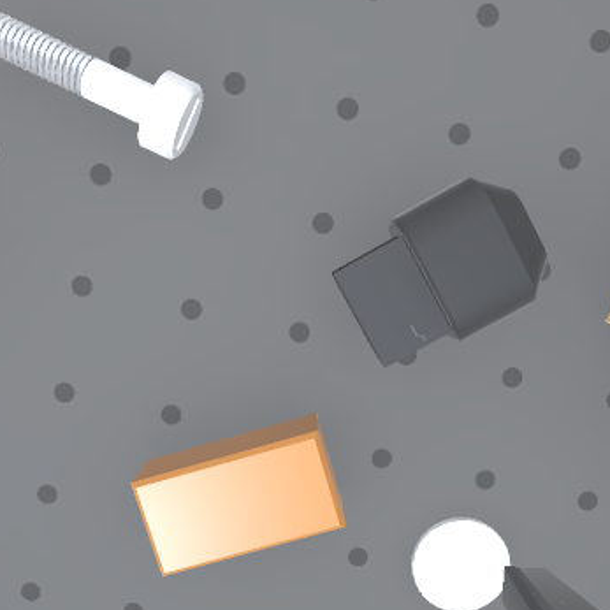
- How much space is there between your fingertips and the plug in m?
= 0.065
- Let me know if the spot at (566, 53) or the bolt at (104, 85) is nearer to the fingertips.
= bolt at (104, 85)
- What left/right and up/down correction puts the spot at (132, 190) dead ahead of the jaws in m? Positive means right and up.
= -0.024, 0.064
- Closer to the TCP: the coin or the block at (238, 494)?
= block
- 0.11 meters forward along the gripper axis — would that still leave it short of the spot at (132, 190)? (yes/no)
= no
